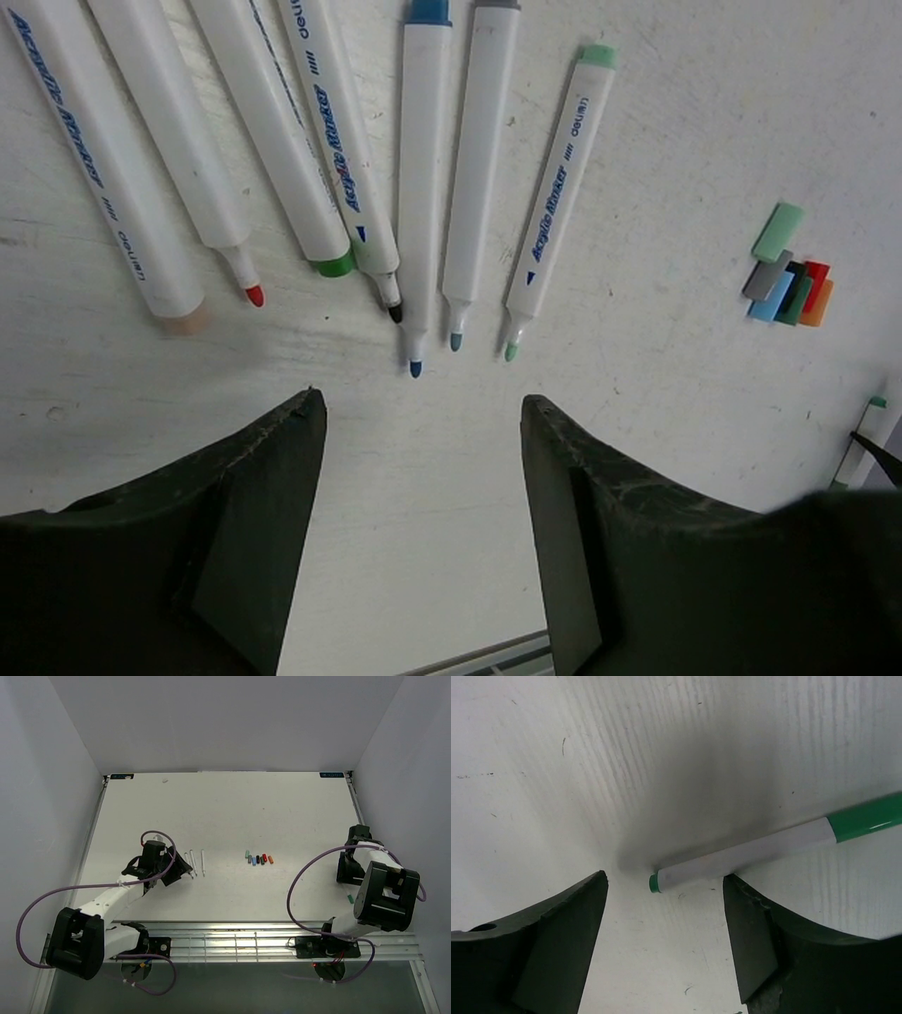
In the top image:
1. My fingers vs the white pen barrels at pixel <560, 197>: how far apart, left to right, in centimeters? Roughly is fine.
5 centimeters to the right
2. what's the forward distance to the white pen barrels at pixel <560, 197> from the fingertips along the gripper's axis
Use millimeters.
about 79 millimeters
